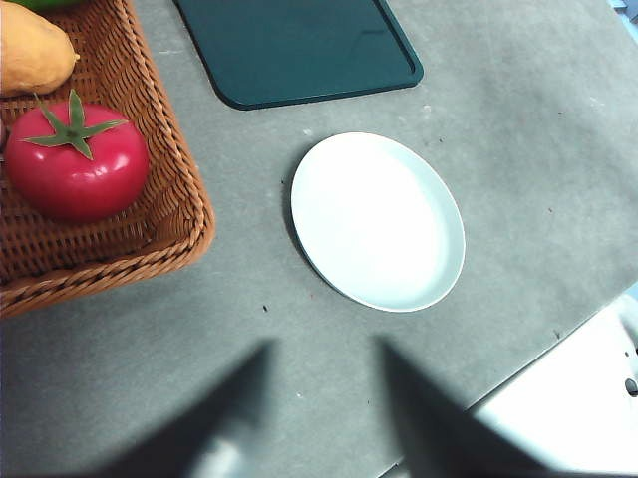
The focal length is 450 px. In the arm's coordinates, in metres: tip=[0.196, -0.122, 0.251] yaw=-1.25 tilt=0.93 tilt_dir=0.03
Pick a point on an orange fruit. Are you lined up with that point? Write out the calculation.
Orange fruit: at (30, 52)
Going straight down, the gripper lands at: (209, 442)
Gap right in the picture ≈ -0.159 m
Gap up in the picture ≈ 0.228 m
Picture right, in the arm's axes = (cos(yaw), sin(yaw)) = (cos(-1.25), sin(-1.25)) = (0.315, -0.949)
Picture up, in the arm's axes = (-sin(yaw), cos(yaw)) = (0.949, 0.315)
Move = gap right * picture right + gap up * picture up = -0.159 * (0.315, -0.949) + 0.228 * (0.949, 0.315) = (0.166, 0.223) m
Target = tip + move = (0.196, -0.122) + (0.166, 0.223) = (0.362, 0.101) m
Length of the move = sqrt(0.166^2 + 0.223^2) = 0.278 m
Lined up (within 0.02 m)? 0.278 >= 0.02, so no
